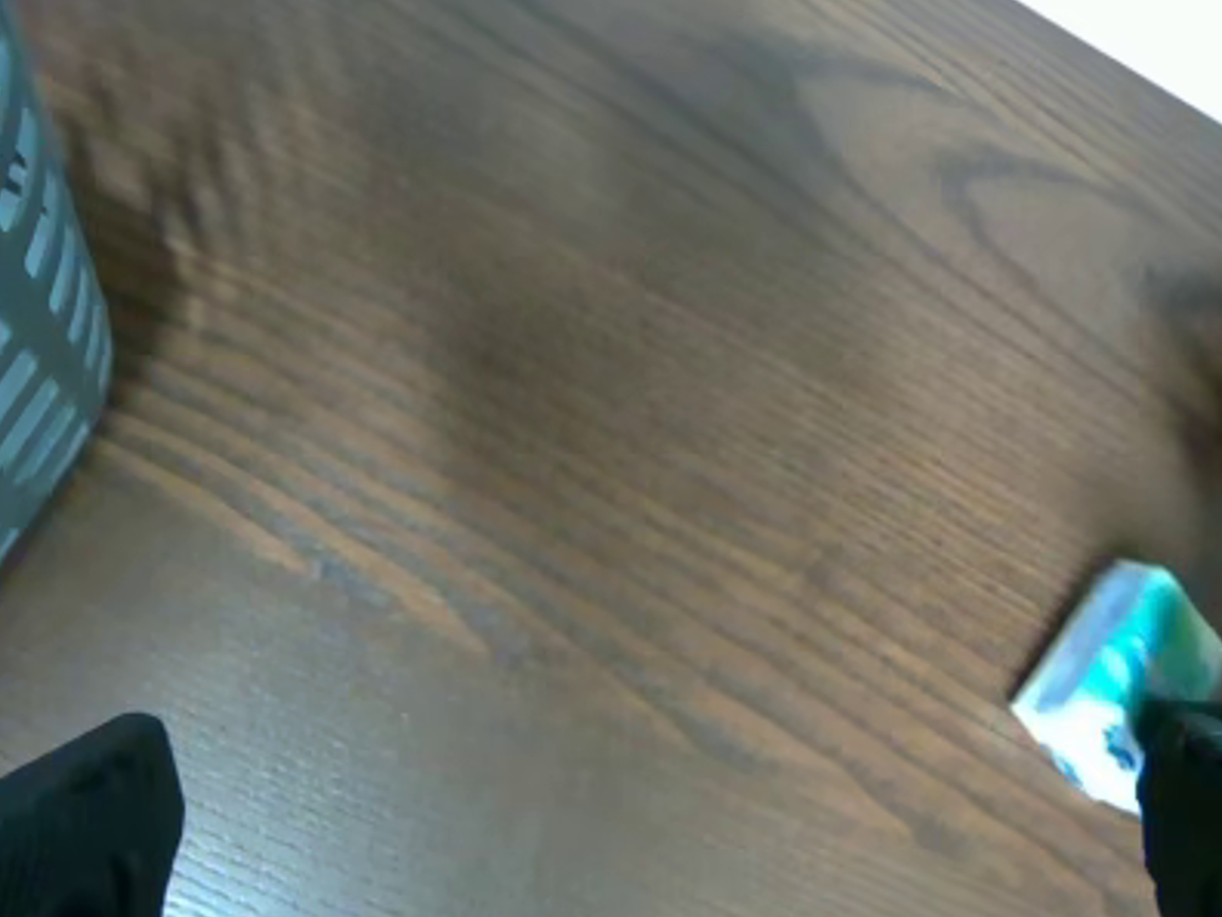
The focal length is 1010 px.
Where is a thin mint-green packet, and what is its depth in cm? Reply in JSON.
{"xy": [1134, 649], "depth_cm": 35.5}
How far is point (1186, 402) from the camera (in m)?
0.422
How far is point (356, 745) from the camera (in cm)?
30.9
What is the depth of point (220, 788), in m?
0.296
